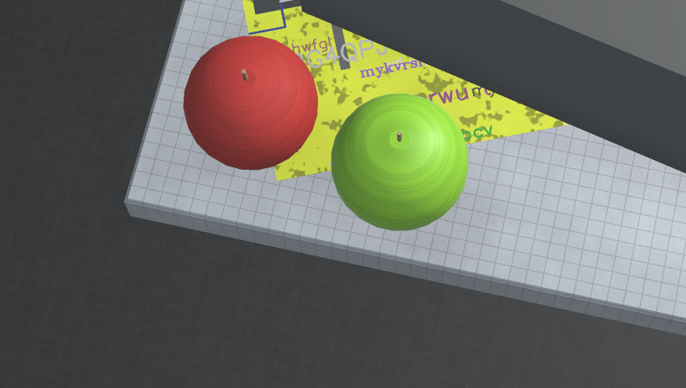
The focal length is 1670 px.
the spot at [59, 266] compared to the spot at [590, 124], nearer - the spot at [590, 124]
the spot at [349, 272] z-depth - 179 centimeters
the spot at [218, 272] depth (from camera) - 180 centimeters
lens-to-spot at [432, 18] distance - 92 centimeters
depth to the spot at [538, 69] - 92 centimeters
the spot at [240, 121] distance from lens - 90 centimeters
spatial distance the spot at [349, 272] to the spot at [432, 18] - 89 centimeters
